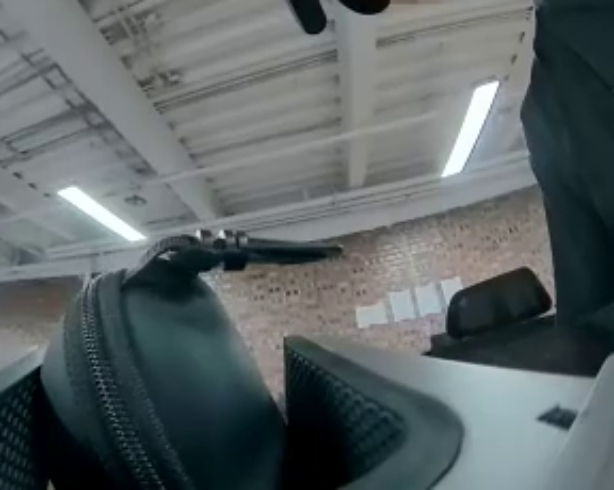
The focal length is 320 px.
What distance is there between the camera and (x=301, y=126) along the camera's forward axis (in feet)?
9.70

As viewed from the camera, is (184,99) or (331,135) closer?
(184,99)

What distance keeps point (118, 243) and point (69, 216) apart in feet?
2.61

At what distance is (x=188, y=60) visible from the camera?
1936mm

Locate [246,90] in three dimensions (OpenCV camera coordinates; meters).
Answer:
(-0.423, -1.225, 2.367)

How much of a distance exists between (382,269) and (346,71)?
2354 mm

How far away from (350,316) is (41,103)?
375.1 cm

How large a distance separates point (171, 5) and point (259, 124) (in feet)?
4.54

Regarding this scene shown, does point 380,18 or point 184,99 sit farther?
point 184,99

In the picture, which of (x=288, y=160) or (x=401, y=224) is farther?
(x=401, y=224)

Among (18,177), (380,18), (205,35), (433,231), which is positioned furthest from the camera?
(433,231)

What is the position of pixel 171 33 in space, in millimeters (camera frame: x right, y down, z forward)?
(-794, -1390, 1683)

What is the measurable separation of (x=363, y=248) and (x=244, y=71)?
2525 mm

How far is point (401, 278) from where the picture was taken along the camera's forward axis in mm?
3909

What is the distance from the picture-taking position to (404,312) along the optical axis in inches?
149.16

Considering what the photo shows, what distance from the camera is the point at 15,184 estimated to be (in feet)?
8.32

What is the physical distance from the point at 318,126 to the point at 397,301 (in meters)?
2.10

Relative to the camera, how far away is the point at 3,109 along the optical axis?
5.547ft

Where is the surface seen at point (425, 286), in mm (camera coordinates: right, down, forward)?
(1330, 475, 3861)

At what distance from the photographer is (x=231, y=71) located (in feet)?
7.03

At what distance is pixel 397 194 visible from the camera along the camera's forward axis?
3.90 metres

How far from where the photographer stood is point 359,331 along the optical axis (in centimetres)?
374.6

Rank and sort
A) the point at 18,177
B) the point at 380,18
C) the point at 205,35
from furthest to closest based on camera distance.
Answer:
the point at 18,177 → the point at 380,18 → the point at 205,35
